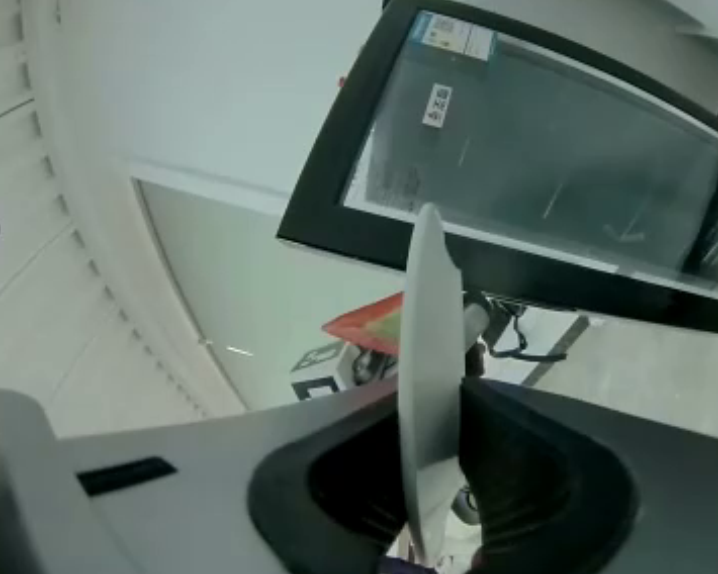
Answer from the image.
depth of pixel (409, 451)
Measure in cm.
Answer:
9.6 cm
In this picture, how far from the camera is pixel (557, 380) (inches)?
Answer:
63.5 in
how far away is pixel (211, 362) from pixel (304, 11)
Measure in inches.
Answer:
114.9 in
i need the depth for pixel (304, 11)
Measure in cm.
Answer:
66.3 cm
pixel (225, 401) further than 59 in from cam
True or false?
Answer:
true
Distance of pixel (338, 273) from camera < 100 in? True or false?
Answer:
true
